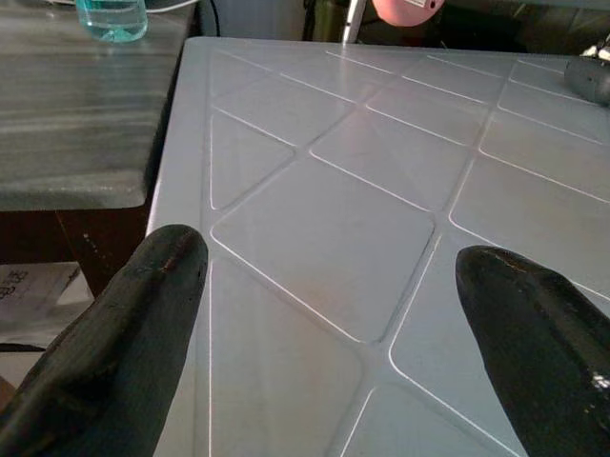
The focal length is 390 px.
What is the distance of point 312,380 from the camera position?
0.143 metres

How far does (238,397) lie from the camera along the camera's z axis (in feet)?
0.444

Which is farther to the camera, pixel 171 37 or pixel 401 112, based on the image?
pixel 171 37

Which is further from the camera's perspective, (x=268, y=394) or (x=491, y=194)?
(x=491, y=194)

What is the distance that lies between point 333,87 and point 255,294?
27.1 centimetres

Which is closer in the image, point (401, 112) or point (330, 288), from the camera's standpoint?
point (330, 288)

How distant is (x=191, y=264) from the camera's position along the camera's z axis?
8.8 cm

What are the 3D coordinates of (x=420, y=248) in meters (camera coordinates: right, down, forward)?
(0.060, 0.011, 0.208)

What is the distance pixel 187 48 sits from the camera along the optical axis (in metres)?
0.430

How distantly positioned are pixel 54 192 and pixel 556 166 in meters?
0.349

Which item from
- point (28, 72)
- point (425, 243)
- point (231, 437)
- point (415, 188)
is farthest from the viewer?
point (28, 72)

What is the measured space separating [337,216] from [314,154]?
0.070 metres

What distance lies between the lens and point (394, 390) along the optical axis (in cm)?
14.3

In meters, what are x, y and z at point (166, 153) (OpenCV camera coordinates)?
(-0.095, -0.050, 0.256)

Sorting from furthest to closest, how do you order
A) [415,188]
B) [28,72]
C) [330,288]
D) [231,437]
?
1. [28,72]
2. [415,188]
3. [330,288]
4. [231,437]

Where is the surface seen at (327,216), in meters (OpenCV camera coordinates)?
(0.011, -0.007, 0.221)

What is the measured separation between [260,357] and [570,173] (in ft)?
0.909

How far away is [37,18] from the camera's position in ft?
1.452

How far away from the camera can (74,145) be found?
9.96 inches

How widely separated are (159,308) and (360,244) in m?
0.147

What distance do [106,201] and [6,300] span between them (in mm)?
648

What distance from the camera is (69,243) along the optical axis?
0.260 metres

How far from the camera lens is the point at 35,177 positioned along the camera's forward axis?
0.224 metres
